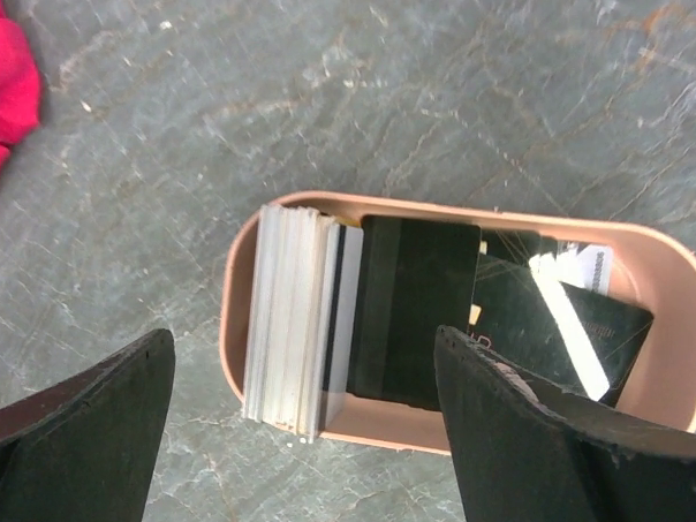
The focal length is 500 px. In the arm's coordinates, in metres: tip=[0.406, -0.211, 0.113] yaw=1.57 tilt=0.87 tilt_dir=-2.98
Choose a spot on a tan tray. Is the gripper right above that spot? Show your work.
Tan tray: at (662, 281)
Going straight down, the gripper lands at: (323, 324)
Offset right in the image ≈ 0.136 m
Offset up in the image ≈ 0.015 m
Image right, in the arm's axes = (cos(yaw), sin(yaw)) = (cos(1.57), sin(1.57)) = (0.001, 1.000)
Image up, in the arm's axes = (-sin(yaw), cos(yaw)) = (-1.000, 0.001)
Move = offset right * image right + offset up * image up = 0.136 * (0.001, 1.000) + 0.015 * (-1.000, 0.001) = (-0.015, 0.136) m
Target = tip + move = (0.406, -0.211) + (-0.015, 0.136) = (0.391, -0.075) m
Distance to move = sqrt((-0.015)^2 + 0.136^2) = 0.137 m
Lined up (within 0.02 m)? 0.137 >= 0.02, so no
